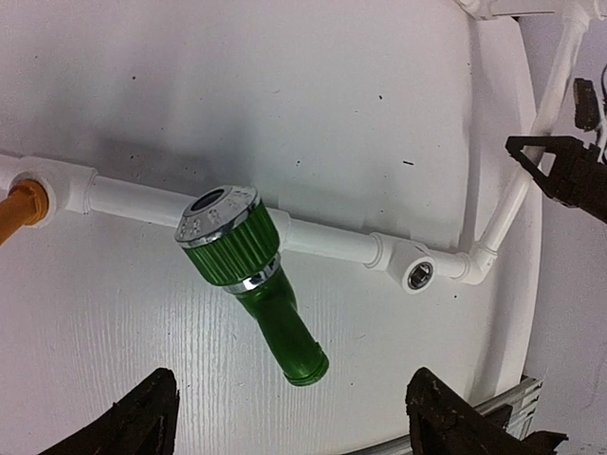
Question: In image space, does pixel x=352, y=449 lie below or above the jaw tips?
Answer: below

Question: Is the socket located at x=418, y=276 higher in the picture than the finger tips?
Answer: yes

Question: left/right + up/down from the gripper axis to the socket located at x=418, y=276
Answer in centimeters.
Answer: 10.6 to the right and 7.0 down

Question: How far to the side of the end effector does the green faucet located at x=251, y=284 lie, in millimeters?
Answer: 18 to the left

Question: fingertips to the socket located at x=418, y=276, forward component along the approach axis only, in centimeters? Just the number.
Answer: 15.7

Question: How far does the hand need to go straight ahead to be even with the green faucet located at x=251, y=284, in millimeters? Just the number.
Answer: 40

